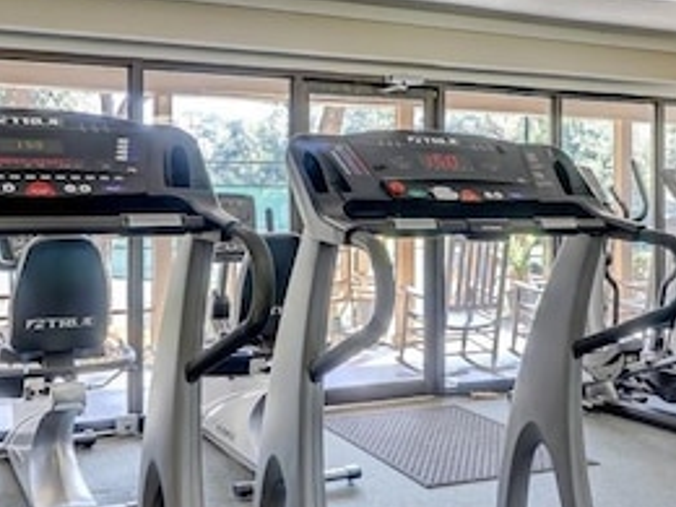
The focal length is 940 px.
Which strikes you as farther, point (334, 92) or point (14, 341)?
point (334, 92)

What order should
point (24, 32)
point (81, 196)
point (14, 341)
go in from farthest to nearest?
point (24, 32) → point (14, 341) → point (81, 196)

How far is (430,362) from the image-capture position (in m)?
6.41

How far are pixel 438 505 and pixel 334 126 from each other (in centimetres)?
287

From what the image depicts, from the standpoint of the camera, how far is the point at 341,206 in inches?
93.9

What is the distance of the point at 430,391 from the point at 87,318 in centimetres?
294

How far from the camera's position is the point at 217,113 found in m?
5.92

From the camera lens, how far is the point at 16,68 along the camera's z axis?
5.49m

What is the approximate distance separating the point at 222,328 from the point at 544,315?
2490mm

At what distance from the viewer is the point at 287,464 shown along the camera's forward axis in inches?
97.2

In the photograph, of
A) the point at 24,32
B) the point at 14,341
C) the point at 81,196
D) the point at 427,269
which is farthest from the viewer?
the point at 427,269

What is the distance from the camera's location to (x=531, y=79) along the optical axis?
651cm

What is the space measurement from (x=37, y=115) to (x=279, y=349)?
0.83 m

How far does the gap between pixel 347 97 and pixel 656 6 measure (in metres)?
2.06

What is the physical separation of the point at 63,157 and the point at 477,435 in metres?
3.61

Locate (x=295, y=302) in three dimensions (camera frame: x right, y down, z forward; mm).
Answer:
(-105, 126, 2482)

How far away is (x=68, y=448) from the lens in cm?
421

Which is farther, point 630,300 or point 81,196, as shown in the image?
point 630,300

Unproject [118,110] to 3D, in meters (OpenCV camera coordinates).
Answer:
(-1.25, -0.84, 5.66)

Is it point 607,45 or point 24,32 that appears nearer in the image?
point 24,32

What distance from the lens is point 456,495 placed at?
4.23m

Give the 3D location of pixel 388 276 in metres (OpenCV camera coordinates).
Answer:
(0.12, 0.05, 2.22)

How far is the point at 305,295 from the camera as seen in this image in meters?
2.44
